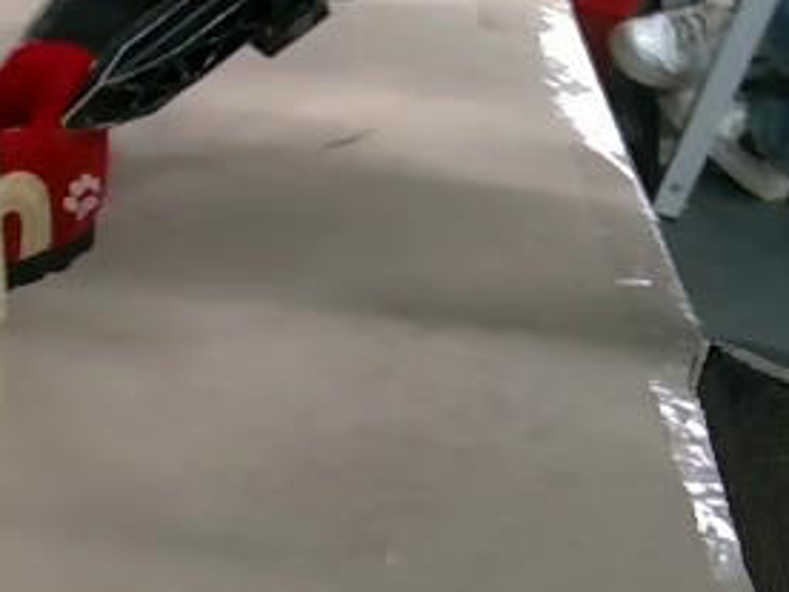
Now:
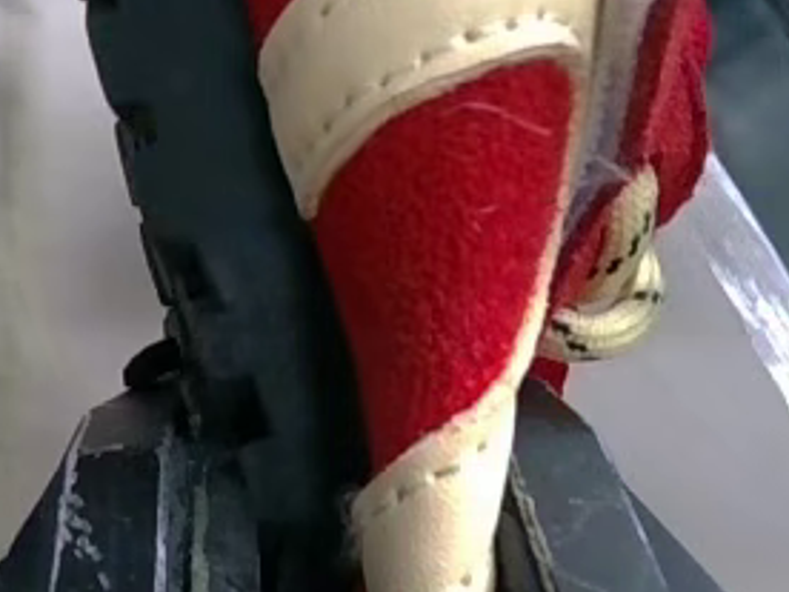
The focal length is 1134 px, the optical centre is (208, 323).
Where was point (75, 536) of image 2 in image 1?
on the gripper
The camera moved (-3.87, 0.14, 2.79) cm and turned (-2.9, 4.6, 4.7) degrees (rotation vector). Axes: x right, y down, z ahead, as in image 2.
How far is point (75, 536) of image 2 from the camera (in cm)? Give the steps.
In image 1: it moves with the camera, so can't triangulate
Depth ≈ 6.6 cm
